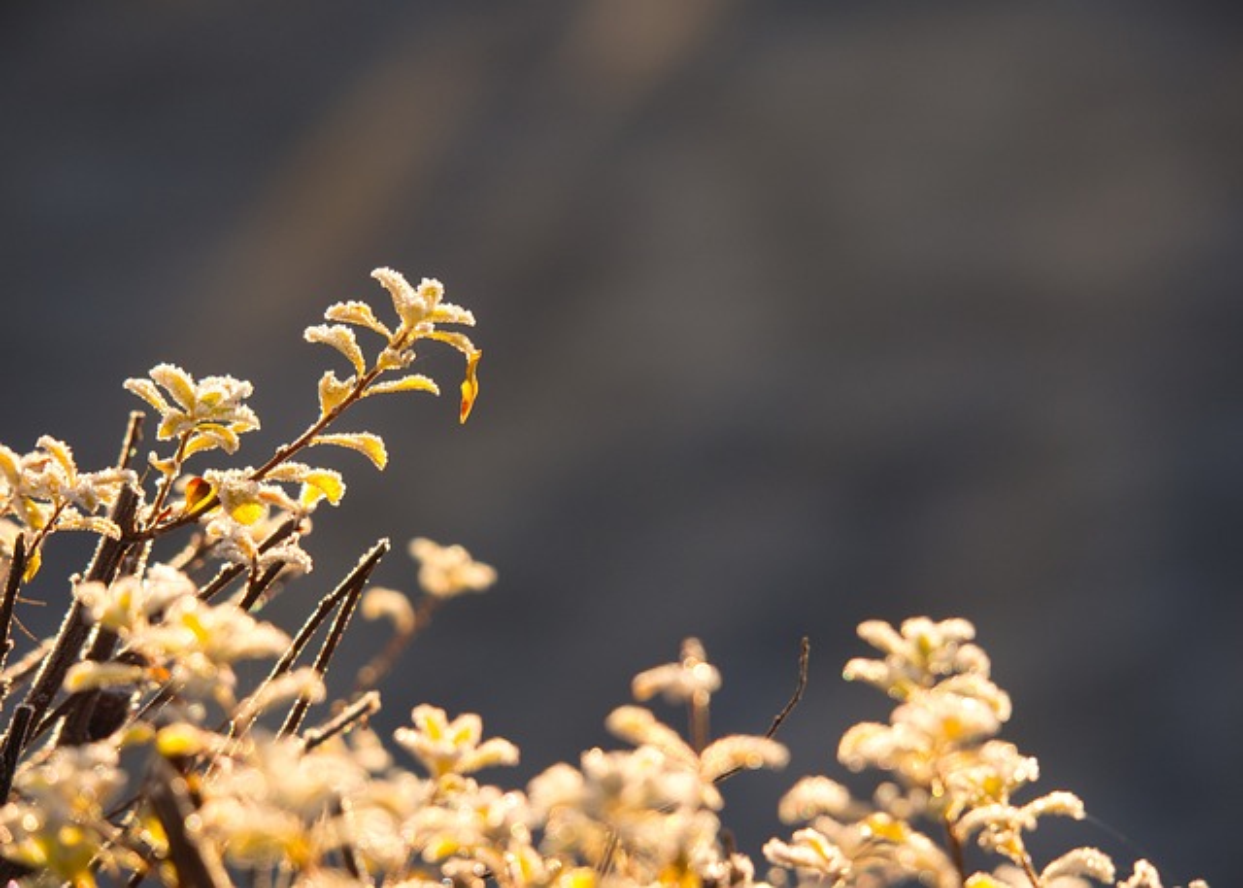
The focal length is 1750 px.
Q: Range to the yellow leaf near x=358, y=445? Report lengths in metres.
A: approximately 0.318 m
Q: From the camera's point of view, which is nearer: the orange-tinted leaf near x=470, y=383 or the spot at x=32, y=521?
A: the spot at x=32, y=521
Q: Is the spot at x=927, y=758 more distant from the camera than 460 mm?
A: no
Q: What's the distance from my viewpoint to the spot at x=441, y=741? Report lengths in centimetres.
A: approximately 26.9 cm
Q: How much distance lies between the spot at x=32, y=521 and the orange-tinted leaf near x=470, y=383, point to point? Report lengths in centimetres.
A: approximately 8.5 cm
